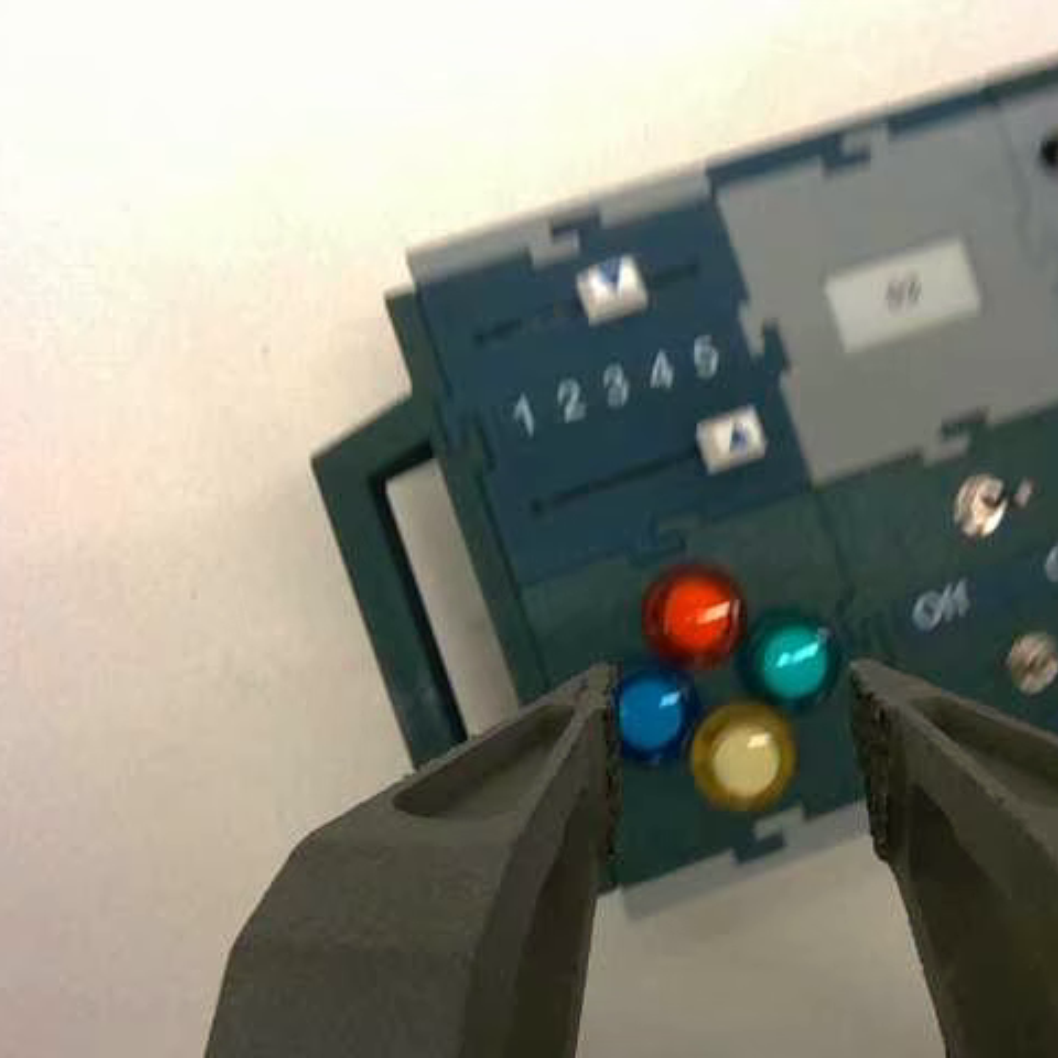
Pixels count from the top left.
- Tell me if the red button is wider than 1 cm. Write 1 for yes and 0 for no.
- 1
- How far into the scene is the red button, counting from the camera?
- 29.3 cm
